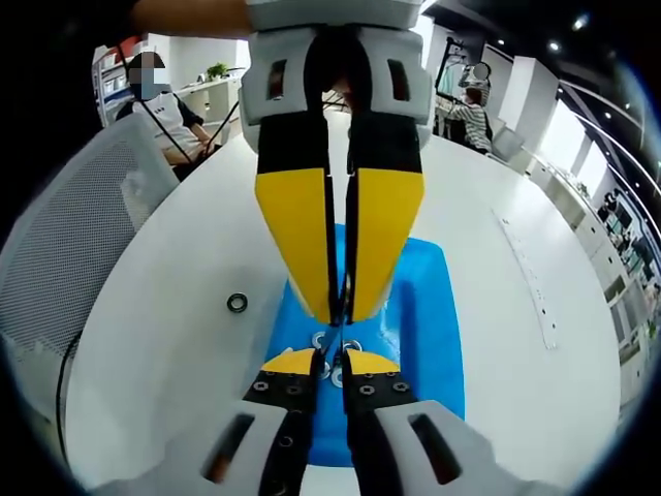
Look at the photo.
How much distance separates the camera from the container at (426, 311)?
17.0 cm
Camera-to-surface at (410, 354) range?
15.8 cm
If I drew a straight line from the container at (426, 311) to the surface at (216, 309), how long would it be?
18.2 cm
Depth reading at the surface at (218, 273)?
19.1 cm
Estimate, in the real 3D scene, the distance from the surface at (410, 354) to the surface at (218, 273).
19.0 cm
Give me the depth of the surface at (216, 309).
16.8 cm
